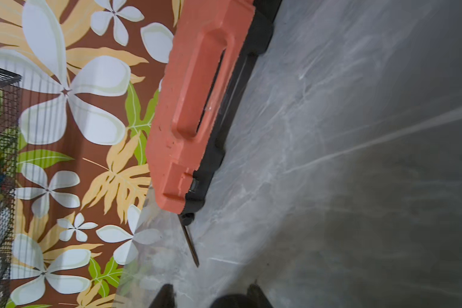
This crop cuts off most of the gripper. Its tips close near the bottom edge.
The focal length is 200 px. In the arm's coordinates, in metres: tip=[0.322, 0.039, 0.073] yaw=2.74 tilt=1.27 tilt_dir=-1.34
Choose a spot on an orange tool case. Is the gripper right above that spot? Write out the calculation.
Orange tool case: pixel (223, 33)
Spot straight below the gripper: (305, 292)
Error right in the picture ~ -0.001 m
Error up in the picture ~ 0.193 m
Picture right, in the arm's axes = (cos(yaw), sin(yaw)) = (cos(2.74), sin(2.74)) = (-0.920, 0.391)
Picture up, in the arm's axes = (-sin(yaw), cos(yaw)) = (-0.391, -0.920)
Move = error right * picture right + error up * picture up = -0.001 * (-0.920, 0.391) + 0.193 * (-0.391, -0.920) = (-0.075, -0.178) m
Goal = tip + move = (0.322, 0.039) + (-0.075, -0.178) = (0.247, -0.139) m
Length of the move = sqrt((-0.075)**2 + (-0.178)**2) = 0.193 m
Lined up (within 0.02 m)? 0.193 >= 0.02, so no
